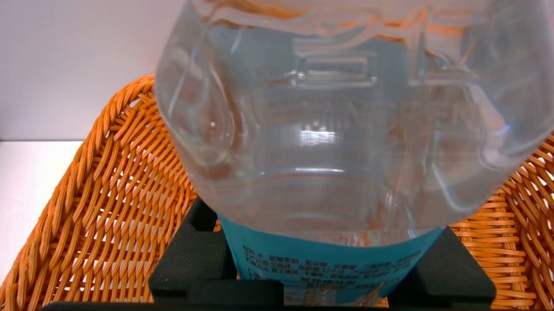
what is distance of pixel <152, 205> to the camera about 20.0 cm
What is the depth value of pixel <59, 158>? about 30.7 cm
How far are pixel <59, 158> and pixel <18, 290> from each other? about 21.9 cm
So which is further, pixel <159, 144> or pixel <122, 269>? pixel <159, 144>
